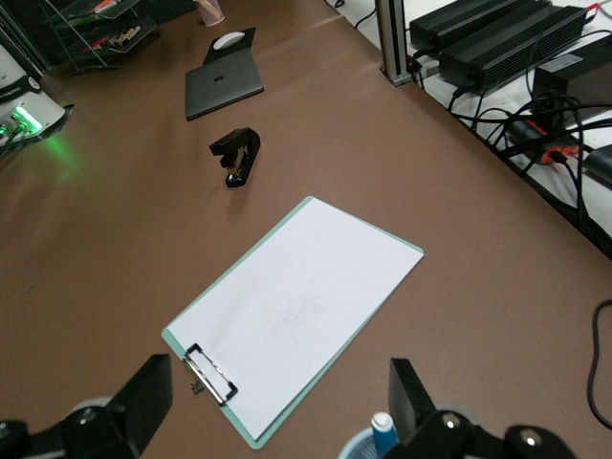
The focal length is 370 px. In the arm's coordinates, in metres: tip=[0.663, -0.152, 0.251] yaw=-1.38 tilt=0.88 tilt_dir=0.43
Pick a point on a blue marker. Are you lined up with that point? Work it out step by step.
Blue marker: pixel (382, 432)
Spot straight below the gripper: (351, 443)
Error right in the image ≈ 0.026 m
Error up in the image ≈ 0.002 m
Image right, in the arm's axes = (cos(yaw), sin(yaw)) = (cos(-1.38), sin(-1.38)) = (0.190, -0.982)
Image up, in the arm's axes = (-sin(yaw), cos(yaw)) = (0.982, 0.190)
Move = error right × image right + error up × image up = 0.026 × (0.190, -0.982) + 0.002 × (0.982, 0.190) = (0.007, -0.025) m
Goal = tip + move = (0.663, -0.152) + (0.007, -0.025) = (0.670, -0.177) m
Distance to move = √(0.007² + (-0.025)²) = 0.026 m
Lined up (within 0.02 m)? 0.026 ≥ 0.02, so no
